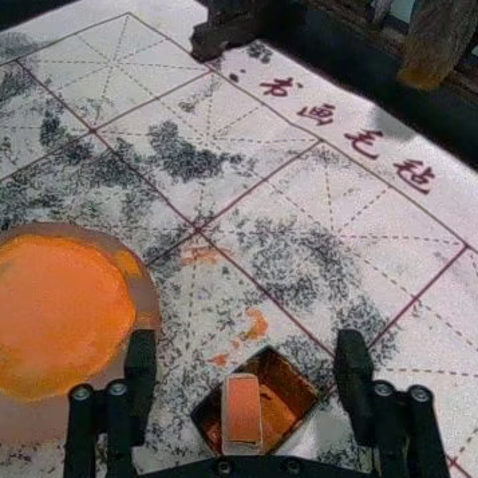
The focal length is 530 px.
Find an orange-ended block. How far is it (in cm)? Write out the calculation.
Position in the image: (241, 395)
Opposite edges: (222, 414), (260, 414)
Span in the image = 260 - 222 = 38 px
Physical span ≈ 1.0 cm
Distance = focal length * physical span / span in the image = 530 * 1.0 / 38 = 13.9 cm
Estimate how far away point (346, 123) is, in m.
0.330
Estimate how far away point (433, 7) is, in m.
0.234
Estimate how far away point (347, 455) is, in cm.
20.4
